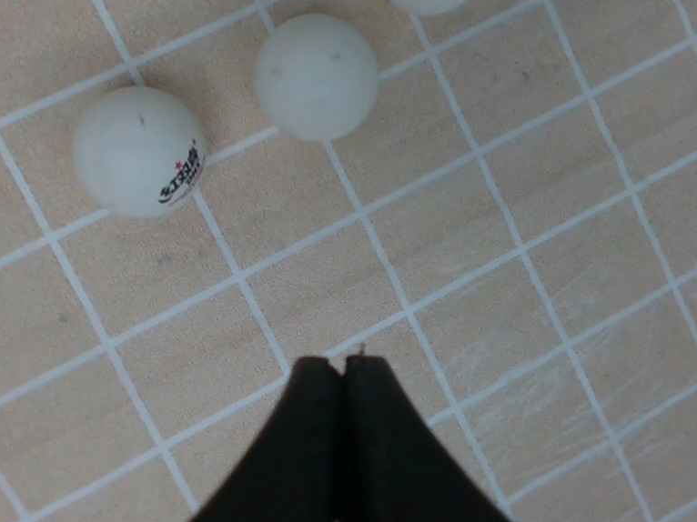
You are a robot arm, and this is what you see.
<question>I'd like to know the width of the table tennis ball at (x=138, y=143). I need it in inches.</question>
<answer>1.5 in</answer>
